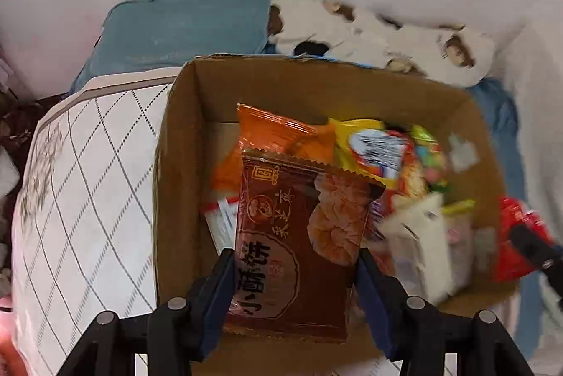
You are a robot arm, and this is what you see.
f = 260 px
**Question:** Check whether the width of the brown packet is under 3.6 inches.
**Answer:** Yes.

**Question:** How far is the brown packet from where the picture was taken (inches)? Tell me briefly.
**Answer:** In camera coordinates, the brown packet has a depth of 4.1 inches.

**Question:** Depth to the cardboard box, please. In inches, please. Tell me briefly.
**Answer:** The camera is separated from the cardboard box by 10.5 inches.

